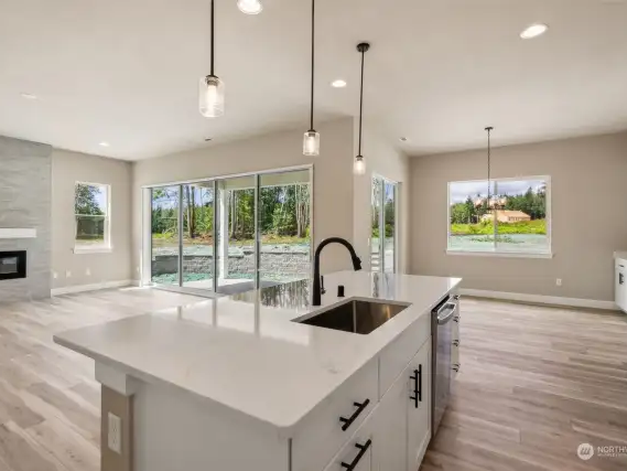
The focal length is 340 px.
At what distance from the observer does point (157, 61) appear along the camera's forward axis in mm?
3167

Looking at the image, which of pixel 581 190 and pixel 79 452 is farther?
pixel 581 190

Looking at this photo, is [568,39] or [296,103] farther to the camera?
[296,103]

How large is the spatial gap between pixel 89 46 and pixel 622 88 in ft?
17.9

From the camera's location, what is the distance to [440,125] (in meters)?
5.09

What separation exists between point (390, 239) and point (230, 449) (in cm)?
597

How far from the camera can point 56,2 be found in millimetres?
2372

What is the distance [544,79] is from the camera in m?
3.60

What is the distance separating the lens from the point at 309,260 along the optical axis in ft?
17.6

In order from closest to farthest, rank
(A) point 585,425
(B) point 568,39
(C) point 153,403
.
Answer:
(C) point 153,403, (A) point 585,425, (B) point 568,39

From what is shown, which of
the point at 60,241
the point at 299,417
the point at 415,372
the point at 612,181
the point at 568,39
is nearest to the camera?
the point at 299,417

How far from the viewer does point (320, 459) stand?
0.85 metres

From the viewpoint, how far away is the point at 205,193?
6.67 meters

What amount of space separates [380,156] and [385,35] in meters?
2.77

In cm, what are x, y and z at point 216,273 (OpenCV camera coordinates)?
(-188, 72, 650)

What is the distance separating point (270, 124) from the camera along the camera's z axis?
506 centimetres

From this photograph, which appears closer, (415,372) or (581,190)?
(415,372)

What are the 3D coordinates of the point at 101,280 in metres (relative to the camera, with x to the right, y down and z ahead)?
(-4.57, 0.98, 7.21)

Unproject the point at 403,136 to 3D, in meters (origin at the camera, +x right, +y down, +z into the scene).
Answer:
(1.49, -1.65, 5.65)

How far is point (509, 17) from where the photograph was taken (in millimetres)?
2570

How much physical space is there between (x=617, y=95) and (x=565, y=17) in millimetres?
2161

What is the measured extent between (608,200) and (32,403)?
770 cm

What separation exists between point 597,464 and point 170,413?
237cm
